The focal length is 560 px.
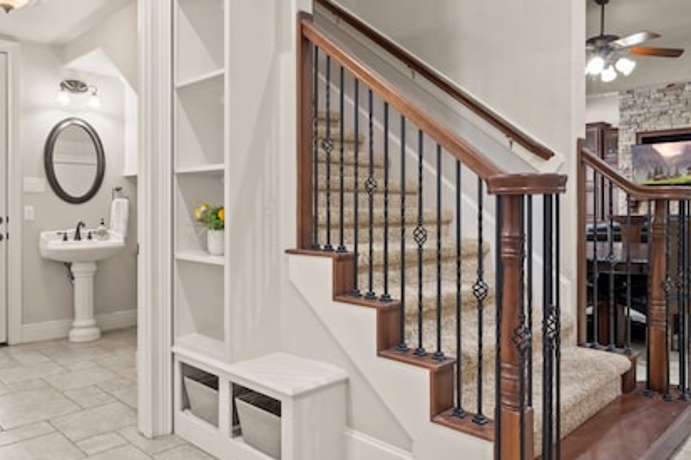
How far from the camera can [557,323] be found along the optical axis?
5.63 ft

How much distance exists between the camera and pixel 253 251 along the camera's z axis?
2559mm

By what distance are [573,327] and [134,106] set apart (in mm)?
4131

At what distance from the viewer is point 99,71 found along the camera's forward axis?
16.8 ft

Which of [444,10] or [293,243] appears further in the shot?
[444,10]

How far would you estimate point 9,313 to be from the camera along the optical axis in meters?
4.60

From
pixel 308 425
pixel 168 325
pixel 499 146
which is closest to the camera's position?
pixel 308 425

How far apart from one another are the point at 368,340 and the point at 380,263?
2.27 ft

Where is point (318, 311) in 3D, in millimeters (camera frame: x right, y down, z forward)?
(-120, 356, 2473)

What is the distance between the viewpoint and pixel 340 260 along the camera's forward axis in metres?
2.40

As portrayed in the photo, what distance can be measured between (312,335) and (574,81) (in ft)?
6.80

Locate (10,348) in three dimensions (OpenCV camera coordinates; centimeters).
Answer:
(-268, 95, 449)

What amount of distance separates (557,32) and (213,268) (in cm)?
236

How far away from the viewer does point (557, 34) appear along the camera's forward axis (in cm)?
326

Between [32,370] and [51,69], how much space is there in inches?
103

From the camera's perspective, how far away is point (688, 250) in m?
2.94

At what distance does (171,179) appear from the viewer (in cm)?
275

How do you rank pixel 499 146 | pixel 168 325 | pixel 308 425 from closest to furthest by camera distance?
pixel 308 425 → pixel 168 325 → pixel 499 146

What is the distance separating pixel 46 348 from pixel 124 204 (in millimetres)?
1417

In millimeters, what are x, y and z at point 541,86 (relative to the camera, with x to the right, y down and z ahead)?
(1157, -855, 3353)

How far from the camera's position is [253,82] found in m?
2.53

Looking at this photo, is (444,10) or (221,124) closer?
(221,124)

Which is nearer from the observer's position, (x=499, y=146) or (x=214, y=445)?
(x=214, y=445)
